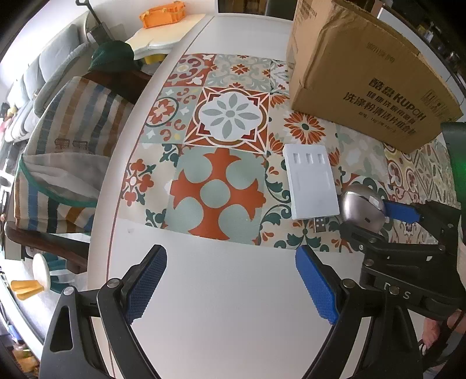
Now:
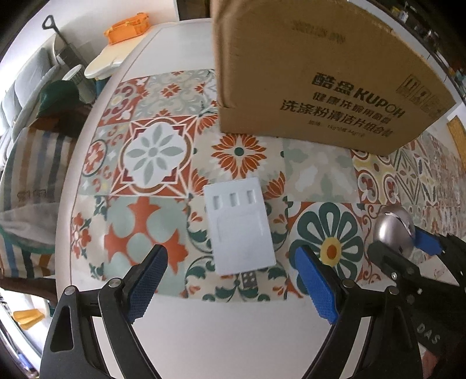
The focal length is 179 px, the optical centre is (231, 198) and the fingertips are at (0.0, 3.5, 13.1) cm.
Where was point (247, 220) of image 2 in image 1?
[319, 175]
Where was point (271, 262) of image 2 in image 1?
[336, 212]
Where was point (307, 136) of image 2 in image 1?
[354, 126]
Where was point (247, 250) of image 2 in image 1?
[319, 199]
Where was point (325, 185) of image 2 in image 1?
[366, 165]
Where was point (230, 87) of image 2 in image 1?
[315, 74]
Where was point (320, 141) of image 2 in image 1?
[362, 131]
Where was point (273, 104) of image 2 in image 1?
[339, 93]
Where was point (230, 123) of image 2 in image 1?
[302, 102]
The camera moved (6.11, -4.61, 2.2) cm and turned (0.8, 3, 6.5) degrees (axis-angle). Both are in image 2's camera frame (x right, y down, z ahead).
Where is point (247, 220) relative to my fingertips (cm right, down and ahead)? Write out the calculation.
In image 1: (319, 175)
Lens distortion: too large to triangulate
Depth ≈ 14.0 cm
Right of the camera = (x - centre x) · depth / focal length = (247 - 231) · 14.0 / 179 = 1.3 cm
Down from the camera = (y - centre y) · depth / focal length = (220 - 198) · 14.0 / 179 = 1.7 cm
From the fingertips = (right, down, depth) - fingertips = (1.3, 1.7, 14.0) - (0.0, 3.5, 13.1) = (1.3, -1.8, 0.9) cm
Between the fingers? maybe
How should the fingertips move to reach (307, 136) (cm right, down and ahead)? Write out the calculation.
In image 1: (354, 126)
Lens distortion: too large to triangulate
Depth ≈ 16.9 cm
Right of the camera ≈ 8.1 cm
Down from the camera ≈ -6.5 cm
From the fingertips = (right, down, depth) - fingertips = (8.1, -6.5, 16.9) - (0.0, 3.5, 13.1) = (8.1, -10.0, 3.8) cm
Between the fingers? no
